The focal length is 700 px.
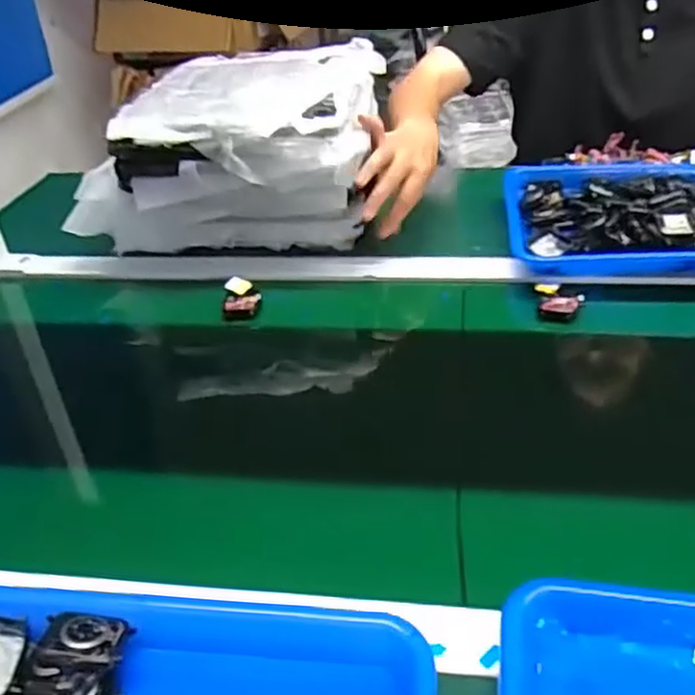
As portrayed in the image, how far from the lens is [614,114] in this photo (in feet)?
3.138

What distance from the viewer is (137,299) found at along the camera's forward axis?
2.725 feet

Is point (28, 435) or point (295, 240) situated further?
point (28, 435)

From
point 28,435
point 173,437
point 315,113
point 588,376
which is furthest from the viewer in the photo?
point 173,437

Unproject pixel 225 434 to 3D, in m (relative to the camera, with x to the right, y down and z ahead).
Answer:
(-0.284, 0.201, 1.616)

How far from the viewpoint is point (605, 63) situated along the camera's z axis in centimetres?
94.5

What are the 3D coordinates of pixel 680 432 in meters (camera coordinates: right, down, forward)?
(0.608, 0.155, 1.276)

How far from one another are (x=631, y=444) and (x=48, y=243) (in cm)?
105.2

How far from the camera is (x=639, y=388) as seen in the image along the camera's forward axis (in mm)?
1221

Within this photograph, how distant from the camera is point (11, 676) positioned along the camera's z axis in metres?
0.360

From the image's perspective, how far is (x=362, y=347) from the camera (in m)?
0.815

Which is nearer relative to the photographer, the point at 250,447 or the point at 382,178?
the point at 382,178

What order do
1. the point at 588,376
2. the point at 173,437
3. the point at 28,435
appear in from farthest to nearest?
the point at 173,437, the point at 588,376, the point at 28,435

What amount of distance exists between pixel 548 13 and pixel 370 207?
0.376 meters

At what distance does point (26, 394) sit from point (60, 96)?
1225mm

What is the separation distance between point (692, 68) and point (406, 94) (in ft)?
1.295

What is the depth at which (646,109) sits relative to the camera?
3.108ft

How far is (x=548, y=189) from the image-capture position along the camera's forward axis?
80.6 centimetres

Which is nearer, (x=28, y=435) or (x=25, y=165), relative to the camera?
(x=28, y=435)

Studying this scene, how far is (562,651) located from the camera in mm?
377

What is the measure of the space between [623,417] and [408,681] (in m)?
1.040

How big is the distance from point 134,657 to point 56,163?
1726 mm

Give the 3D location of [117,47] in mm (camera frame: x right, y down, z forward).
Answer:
(-604, -787, 1831)
